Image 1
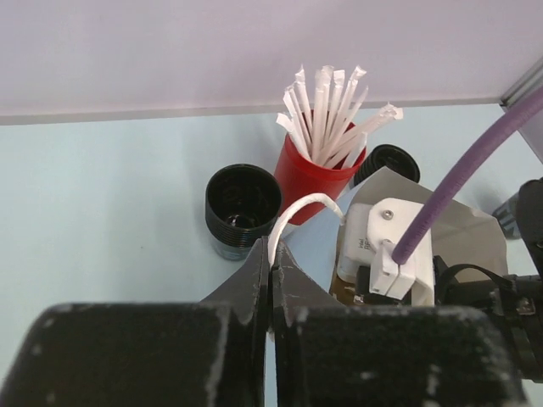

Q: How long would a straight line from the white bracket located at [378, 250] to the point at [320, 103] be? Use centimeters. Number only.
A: 32
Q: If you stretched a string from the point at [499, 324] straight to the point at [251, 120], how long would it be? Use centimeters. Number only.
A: 52
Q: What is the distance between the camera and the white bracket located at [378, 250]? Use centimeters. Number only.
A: 16
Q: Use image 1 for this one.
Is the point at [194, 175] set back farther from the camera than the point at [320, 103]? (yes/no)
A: yes
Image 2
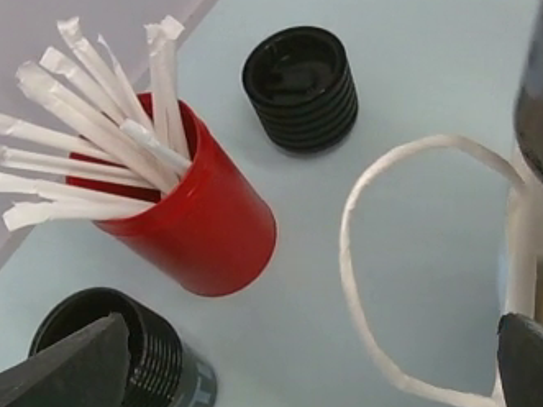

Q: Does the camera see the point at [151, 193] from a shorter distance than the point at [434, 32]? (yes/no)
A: yes
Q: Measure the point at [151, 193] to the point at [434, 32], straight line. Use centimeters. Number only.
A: 30
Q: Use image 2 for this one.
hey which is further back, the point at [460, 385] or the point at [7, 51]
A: point at [7, 51]
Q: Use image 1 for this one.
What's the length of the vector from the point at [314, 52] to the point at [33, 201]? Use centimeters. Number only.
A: 50
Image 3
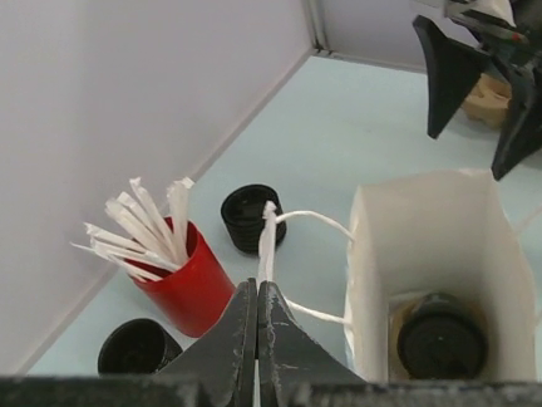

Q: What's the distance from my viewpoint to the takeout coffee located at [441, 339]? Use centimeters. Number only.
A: 49
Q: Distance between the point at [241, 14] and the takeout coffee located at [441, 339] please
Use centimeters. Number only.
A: 69
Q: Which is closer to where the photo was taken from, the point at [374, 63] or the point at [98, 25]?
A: point at [98, 25]
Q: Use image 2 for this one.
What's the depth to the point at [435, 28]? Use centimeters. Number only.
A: 61
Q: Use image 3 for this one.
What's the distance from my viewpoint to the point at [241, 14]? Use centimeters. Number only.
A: 93
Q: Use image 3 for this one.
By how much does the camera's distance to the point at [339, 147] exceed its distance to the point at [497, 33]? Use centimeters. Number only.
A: 48
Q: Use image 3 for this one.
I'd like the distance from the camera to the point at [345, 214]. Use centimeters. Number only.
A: 77
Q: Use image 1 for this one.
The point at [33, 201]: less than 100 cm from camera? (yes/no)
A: yes
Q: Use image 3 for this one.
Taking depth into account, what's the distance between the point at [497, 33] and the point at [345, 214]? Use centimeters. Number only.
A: 41
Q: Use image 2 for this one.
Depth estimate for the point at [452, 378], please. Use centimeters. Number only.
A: 46
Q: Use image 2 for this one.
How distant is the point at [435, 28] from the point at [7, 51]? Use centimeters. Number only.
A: 39
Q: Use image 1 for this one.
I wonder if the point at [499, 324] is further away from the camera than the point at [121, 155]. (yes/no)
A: no
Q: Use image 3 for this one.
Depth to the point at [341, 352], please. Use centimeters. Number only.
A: 62
